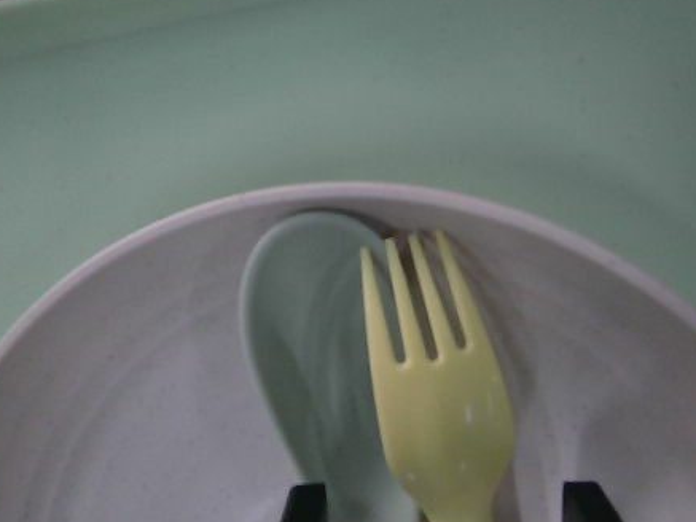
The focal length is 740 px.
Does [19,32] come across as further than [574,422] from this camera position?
Yes

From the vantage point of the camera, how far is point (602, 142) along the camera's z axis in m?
0.158

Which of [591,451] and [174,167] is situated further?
[174,167]

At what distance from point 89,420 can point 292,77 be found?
0.092 m

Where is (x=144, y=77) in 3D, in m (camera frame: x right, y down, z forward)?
(-0.049, -0.044, 0.180)

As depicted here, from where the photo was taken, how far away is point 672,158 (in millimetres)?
155

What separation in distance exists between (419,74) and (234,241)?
56 mm

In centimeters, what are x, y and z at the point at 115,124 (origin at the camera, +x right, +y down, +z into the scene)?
(-5.6, -3.3, 18.2)

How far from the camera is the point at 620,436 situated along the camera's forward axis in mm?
154

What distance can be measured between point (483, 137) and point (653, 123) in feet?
0.120

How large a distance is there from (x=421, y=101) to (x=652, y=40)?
5.1 cm

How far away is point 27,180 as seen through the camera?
0.188 metres

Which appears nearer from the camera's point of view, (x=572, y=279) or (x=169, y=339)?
(x=572, y=279)

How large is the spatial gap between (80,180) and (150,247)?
0.045 m

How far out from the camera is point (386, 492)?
16.2 cm

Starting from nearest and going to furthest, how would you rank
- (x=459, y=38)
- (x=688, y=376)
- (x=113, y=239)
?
(x=688, y=376) → (x=459, y=38) → (x=113, y=239)

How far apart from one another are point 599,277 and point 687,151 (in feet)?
0.133

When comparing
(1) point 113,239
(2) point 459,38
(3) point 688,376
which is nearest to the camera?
(3) point 688,376

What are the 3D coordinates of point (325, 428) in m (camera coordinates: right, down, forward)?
(-0.005, 0.037, 0.164)

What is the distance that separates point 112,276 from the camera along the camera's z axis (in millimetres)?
155

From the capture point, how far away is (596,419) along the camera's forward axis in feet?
0.508

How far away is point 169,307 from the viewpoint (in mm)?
166

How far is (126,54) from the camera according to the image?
0.591 ft
